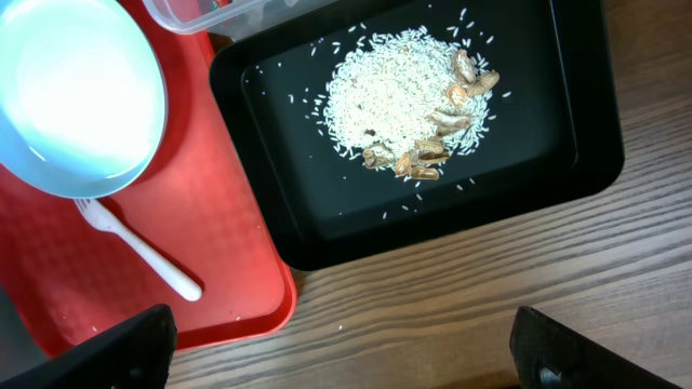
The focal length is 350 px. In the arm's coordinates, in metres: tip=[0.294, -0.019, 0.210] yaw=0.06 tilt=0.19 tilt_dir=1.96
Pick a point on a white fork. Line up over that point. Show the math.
White fork: pixel (102, 219)
Where the gripper would land: (359, 173)
Error right in the picture ~ -0.245 m
Error up in the picture ~ -0.048 m
Picture right, in the arm's axes = (cos(yaw), sin(yaw)) = (cos(0.06), sin(0.06)) = (0.998, 0.060)
Picture up, in the arm's axes = (-sin(yaw), cos(yaw)) = (-0.060, 0.998)
Move = error right * picture right + error up * picture up = -0.245 * (0.998, 0.060) + (-0.048) * (-0.060, 0.998) = (-0.242, -0.063) m
Goal = tip + move = (0.294, -0.019) + (-0.242, -0.063) = (0.052, -0.082) m
Distance to move = sqrt((-0.242)**2 + (-0.063)**2) = 0.250 m
Lined up before moving (within 0.02 m)? 0.250 >= 0.02, so no
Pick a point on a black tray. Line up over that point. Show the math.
Black tray: pixel (548, 158)
Where the gripper would land: (359, 173)
Error right in the picture ~ 0.154 m
Error up in the picture ~ 0.017 m
Picture right, in the arm's axes = (cos(yaw), sin(yaw)) = (cos(0.06), sin(0.06)) = (0.998, 0.060)
Picture up, in the arm's axes = (-sin(yaw), cos(yaw)) = (-0.060, 0.998)
Move = error right * picture right + error up * picture up = 0.154 * (0.998, 0.060) + 0.017 * (-0.060, 0.998) = (0.153, 0.026) m
Goal = tip + move = (0.294, -0.019) + (0.153, 0.026) = (0.447, 0.007) m
Distance to move = sqrt(0.153**2 + 0.026**2) = 0.155 m
Lined up before moving (within 0.02 m)? 0.155 >= 0.02, so no
